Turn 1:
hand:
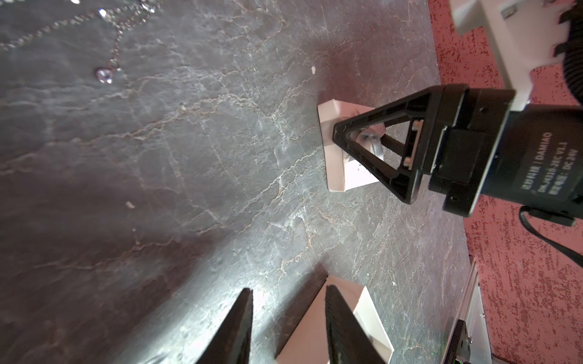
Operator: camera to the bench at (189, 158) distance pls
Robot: 11.4 centimeters
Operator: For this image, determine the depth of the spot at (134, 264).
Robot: 9.5 centimeters
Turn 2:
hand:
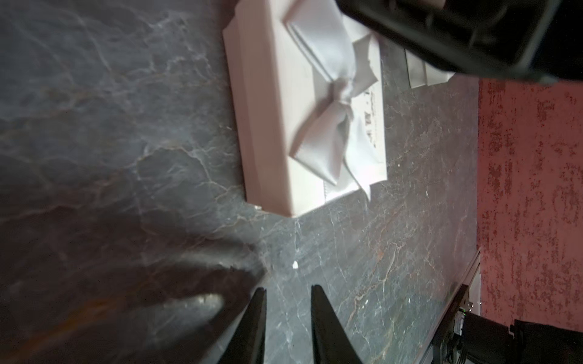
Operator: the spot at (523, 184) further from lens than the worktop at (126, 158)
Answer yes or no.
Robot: Yes
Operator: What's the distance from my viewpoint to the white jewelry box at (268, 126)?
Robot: 7.8 centimeters
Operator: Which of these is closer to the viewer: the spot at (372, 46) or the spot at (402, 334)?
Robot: The spot at (372, 46)
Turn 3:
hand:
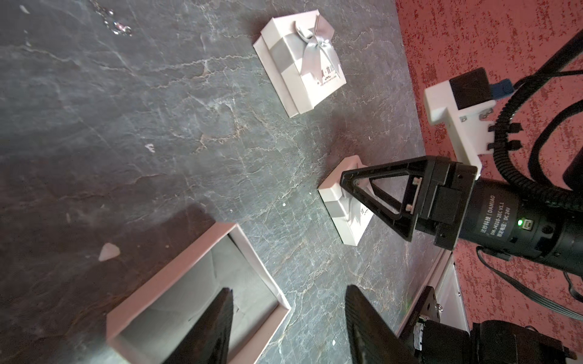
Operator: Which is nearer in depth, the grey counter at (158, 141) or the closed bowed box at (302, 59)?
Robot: The grey counter
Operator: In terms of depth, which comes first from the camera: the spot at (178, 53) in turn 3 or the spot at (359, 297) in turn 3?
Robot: The spot at (359, 297) in turn 3
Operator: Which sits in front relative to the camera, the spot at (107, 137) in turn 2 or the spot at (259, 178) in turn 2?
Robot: The spot at (107, 137) in turn 2
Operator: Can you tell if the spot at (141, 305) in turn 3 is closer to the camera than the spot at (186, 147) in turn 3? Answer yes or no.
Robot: Yes
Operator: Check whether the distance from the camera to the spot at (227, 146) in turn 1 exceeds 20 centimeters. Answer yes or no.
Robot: No
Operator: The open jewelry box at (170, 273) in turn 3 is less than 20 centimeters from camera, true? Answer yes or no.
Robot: Yes
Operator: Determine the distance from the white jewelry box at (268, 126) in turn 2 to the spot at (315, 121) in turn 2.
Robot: 1.8 centimeters
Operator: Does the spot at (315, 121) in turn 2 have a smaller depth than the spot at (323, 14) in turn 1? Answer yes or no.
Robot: Yes
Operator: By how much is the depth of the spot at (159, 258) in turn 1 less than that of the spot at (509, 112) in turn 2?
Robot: 39.9 centimeters
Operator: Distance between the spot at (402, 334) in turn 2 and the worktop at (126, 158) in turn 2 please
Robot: 29.2 centimeters
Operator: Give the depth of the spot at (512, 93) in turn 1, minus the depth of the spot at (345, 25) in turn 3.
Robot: -22.0 centimeters
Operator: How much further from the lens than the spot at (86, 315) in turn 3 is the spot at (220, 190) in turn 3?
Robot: 5.4 centimeters
